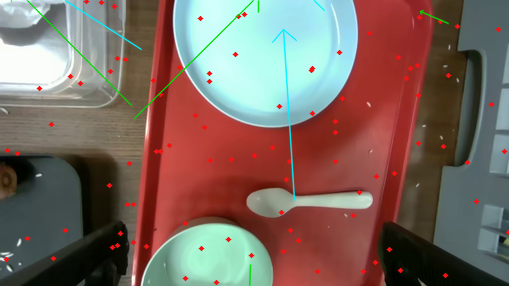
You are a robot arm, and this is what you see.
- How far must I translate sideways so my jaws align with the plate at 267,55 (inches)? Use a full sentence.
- Centering the tool tip on the plate at 267,55 calls for a sideways translation of 0.5 in right.
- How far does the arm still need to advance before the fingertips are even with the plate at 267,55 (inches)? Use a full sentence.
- The along-axis distance from the fingertips to the plate at 267,55 works out to 8.1 in.
